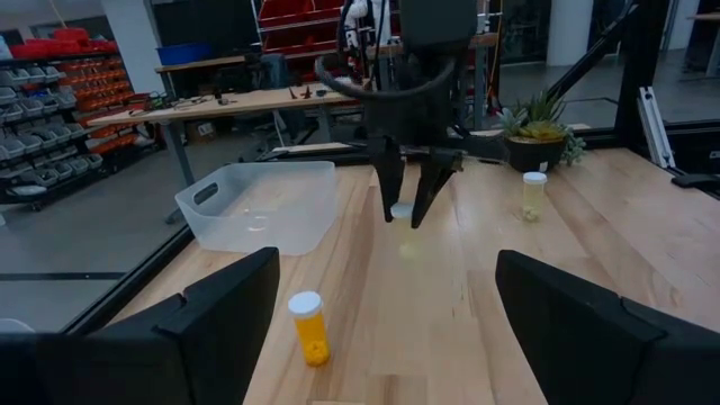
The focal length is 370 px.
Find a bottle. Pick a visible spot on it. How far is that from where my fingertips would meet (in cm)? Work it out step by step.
Where the fingertips would meet: pixel (396, 270), depth ≈ 11.0 cm
Bottle: pixel (306, 302), depth ≈ 28.7 cm
Forward = object depth - fingertip depth = 28.7 - 11.0 = 17.7 cm
Right of the fingertips ≈ -5.5 cm
Down from the fingertips ≈ 5.6 cm
Straight-line distance = √(forward² + right² + down²) = √(17.7² + (-5.5)² + 5.6²) = 19.4 cm
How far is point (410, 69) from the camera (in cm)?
33.5
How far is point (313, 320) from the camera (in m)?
0.287
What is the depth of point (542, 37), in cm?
500.7
